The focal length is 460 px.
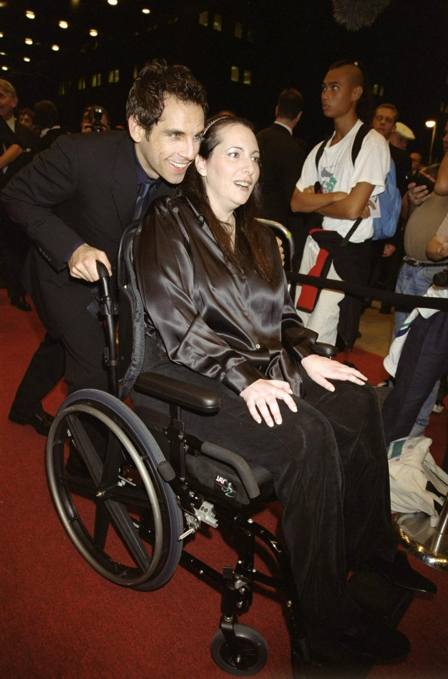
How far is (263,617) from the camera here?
1.49m

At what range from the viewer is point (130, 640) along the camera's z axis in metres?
1.37

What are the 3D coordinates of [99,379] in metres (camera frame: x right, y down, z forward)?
(-0.46, 0.15, 1.73)

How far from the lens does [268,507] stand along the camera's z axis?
194 cm

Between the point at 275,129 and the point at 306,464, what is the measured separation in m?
2.98

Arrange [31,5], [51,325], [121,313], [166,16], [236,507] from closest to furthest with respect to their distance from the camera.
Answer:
1. [236,507]
2. [121,313]
3. [51,325]
4. [31,5]
5. [166,16]

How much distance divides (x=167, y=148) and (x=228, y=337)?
0.67 metres

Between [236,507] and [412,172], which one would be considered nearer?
[236,507]

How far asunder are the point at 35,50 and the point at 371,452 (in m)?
21.3

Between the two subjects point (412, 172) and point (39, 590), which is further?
point (412, 172)

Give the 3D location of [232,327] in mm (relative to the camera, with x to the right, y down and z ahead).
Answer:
(26, -38, 1492)

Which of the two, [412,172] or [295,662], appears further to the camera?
[412,172]

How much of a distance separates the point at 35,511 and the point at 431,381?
1824 mm

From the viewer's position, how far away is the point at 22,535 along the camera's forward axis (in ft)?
5.76

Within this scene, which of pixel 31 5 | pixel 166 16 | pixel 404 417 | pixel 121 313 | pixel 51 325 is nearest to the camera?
pixel 121 313

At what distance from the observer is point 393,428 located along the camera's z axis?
7.34ft

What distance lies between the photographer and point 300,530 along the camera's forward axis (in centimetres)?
115

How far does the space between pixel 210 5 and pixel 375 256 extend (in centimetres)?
1361

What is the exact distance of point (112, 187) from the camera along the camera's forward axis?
5.44 feet

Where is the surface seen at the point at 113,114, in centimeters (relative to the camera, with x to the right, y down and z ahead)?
(-636, -1300, 2673)

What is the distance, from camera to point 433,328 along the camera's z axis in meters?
2.07

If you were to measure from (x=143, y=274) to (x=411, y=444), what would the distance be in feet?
4.83

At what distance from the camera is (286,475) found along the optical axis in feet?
3.84
